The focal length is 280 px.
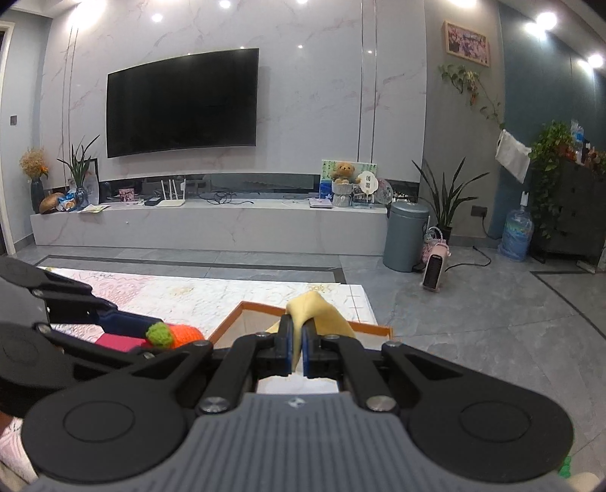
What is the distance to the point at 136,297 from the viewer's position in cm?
56.8

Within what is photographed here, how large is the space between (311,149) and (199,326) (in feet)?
5.194

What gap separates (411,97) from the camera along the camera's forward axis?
5.372ft

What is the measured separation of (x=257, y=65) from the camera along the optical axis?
4.876 feet

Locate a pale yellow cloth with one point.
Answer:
(322, 310)

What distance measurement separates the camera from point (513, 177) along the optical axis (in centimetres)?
179.6

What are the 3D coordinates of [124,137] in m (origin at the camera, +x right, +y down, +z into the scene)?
(-1.266, -0.864, 1.648)

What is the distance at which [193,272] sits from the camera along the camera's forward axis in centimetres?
158.9

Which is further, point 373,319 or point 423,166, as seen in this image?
point 423,166

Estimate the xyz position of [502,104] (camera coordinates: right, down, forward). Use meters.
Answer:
(1.609, -1.205, 1.578)

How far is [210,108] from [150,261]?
1072 mm

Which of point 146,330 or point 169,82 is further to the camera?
point 169,82

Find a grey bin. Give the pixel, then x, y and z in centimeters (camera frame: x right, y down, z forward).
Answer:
(403, 235), at (60.1, -12.1, 155.8)

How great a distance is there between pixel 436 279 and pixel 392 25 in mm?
1733

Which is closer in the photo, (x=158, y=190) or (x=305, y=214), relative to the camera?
(x=305, y=214)

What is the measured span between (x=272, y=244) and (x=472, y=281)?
1.294 meters

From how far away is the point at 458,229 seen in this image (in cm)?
203.7

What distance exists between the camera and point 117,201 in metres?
1.908

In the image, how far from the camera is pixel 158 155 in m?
1.804
